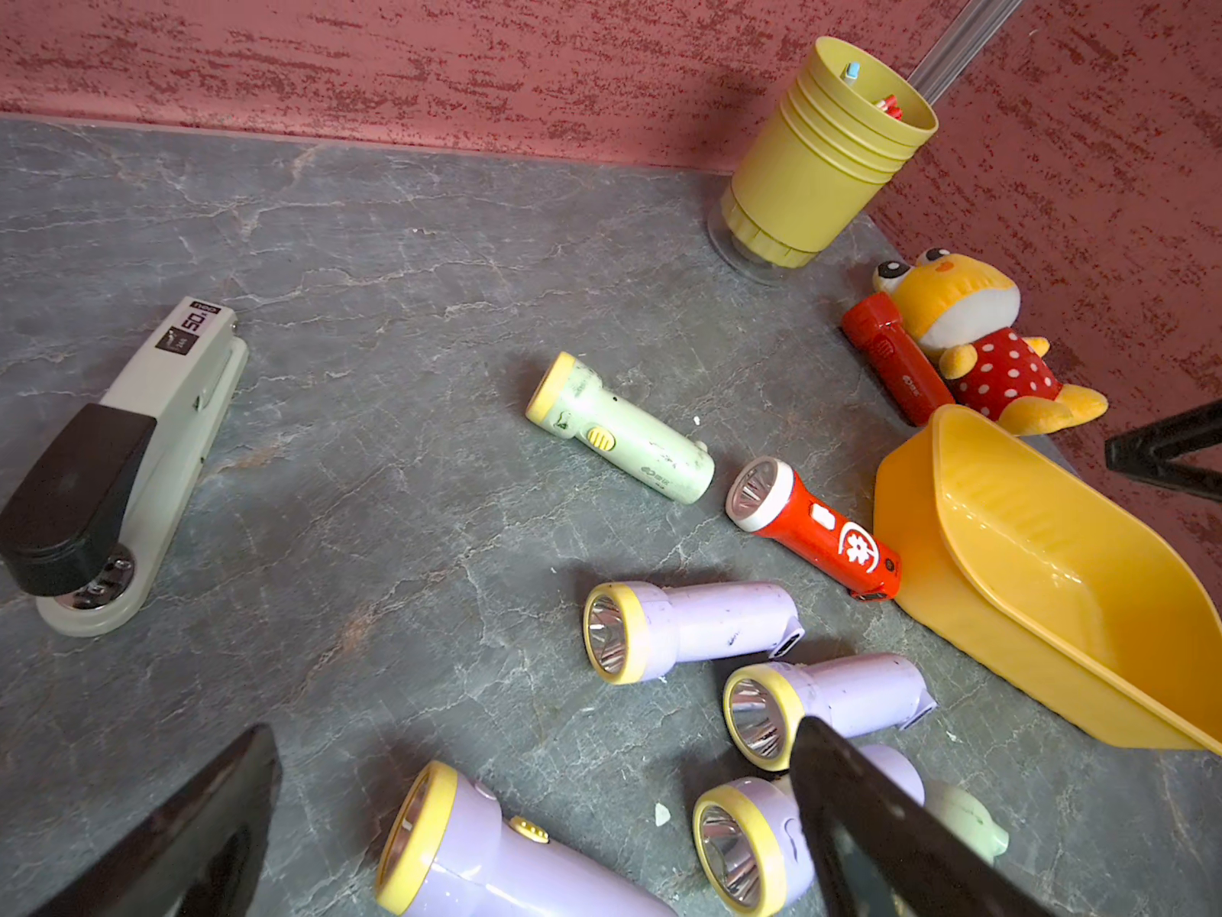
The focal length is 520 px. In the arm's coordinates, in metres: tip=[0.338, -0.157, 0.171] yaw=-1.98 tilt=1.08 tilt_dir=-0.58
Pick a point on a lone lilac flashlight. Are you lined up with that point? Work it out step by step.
Lone lilac flashlight: pixel (466, 850)
Going straight down, the gripper lands at: (433, 783)
Offset right in the picture ~ 0.014 m
Offset up in the picture ~ -0.019 m
Picture right, in the arm's axes = (cos(yaw), sin(yaw)) = (cos(-1.98), sin(-1.98)) = (-0.398, -0.917)
Picture up, in the arm's axes = (-sin(yaw), cos(yaw)) = (0.917, -0.398)
Move = offset right * picture right + offset up * picture up = 0.014 * (-0.398, -0.917) + (-0.019) * (0.917, -0.398) = (-0.023, -0.005) m
Target = tip + move = (0.338, -0.157) + (-0.023, -0.005) = (0.315, -0.162) m
Distance to move = sqrt((-0.023)**2 + (-0.005)**2) = 0.024 m
Lined up (within 0.02 m)? 0.024 >= 0.02, so no
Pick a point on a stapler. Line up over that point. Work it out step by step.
Stapler: pixel (124, 459)
Going straight down, the gripper lands at: (433, 783)
Offset right in the picture ~ -0.130 m
Offset up in the picture ~ 0.095 m
Picture right, in the arm's axes = (cos(yaw), sin(yaw)) = (cos(-1.98), sin(-1.98)) = (-0.398, -0.917)
Picture up, in the arm's axes = (-sin(yaw), cos(yaw)) = (0.917, -0.398)
Move = offset right * picture right + offset up * picture up = -0.130 * (-0.398, -0.917) + 0.095 * (0.917, -0.398) = (0.139, 0.081) m
Target = tip + move = (0.338, -0.157) + (0.139, 0.081) = (0.477, -0.076) m
Distance to move = sqrt(0.139**2 + 0.081**2) = 0.161 m
Lined up before the move (within 0.02 m)? 0.161 >= 0.02, so no
